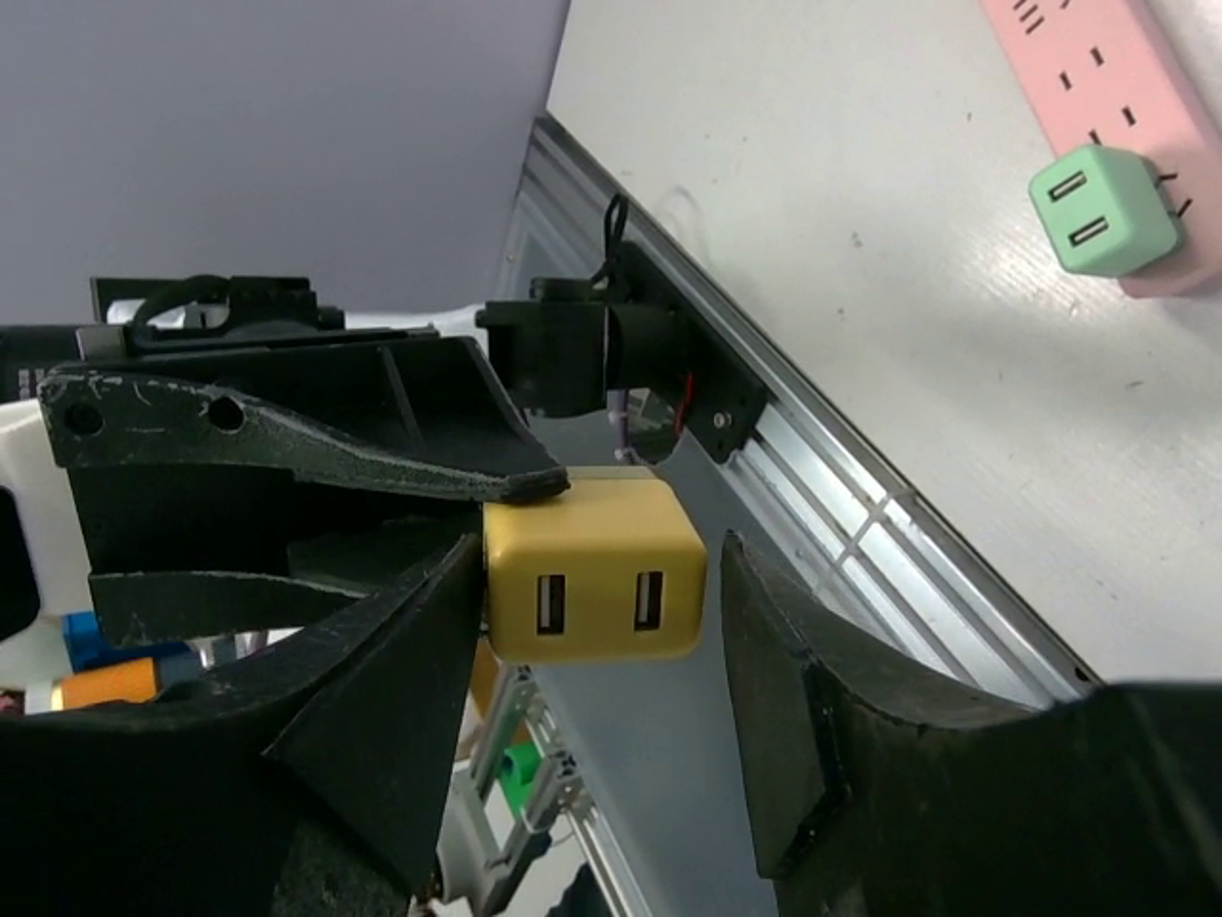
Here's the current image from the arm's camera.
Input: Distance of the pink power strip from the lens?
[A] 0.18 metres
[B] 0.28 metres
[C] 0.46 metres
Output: [B]
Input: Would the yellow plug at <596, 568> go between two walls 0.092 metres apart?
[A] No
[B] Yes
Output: [B]
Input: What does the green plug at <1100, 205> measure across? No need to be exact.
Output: 0.04 metres.
